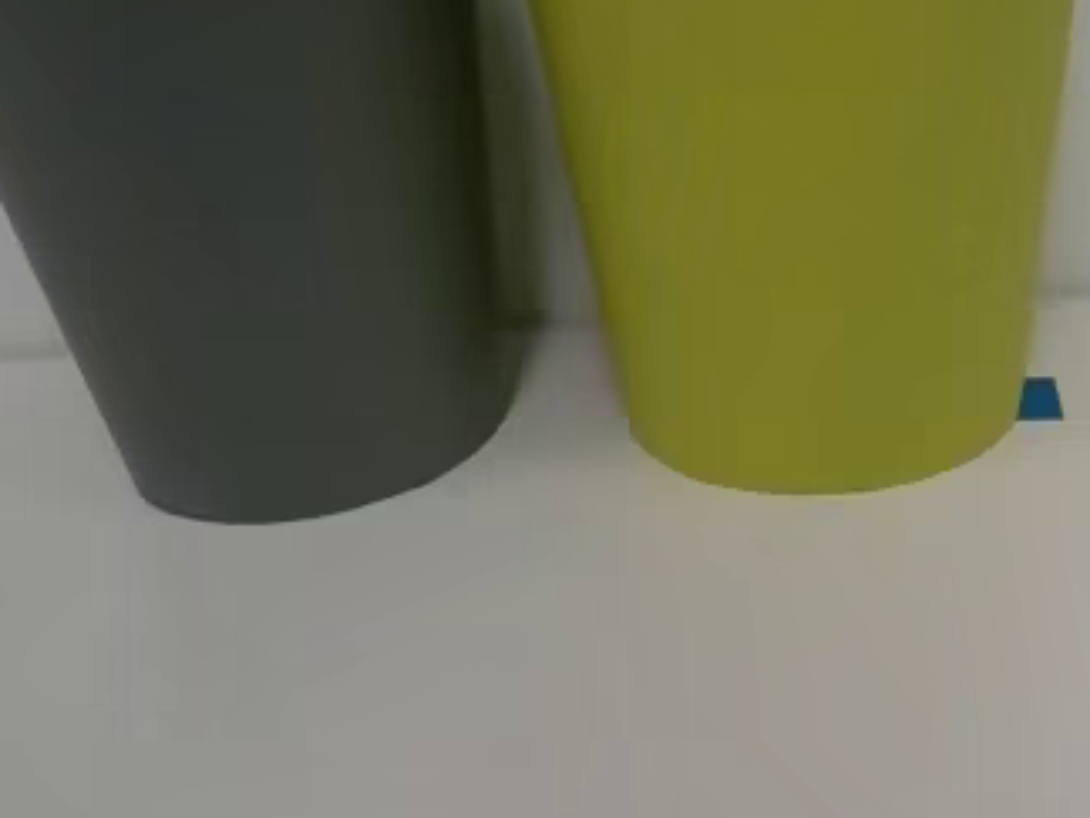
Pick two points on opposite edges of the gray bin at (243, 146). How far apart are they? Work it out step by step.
Physical size ≈ 16.9 cm
Opposite edges: (3, 208), (484, 148)
Size in the image = √((484 - 3)² + (208 - 148)²) = 485 px
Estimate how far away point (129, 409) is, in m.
0.480
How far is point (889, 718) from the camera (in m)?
0.366
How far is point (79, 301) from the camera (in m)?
0.456
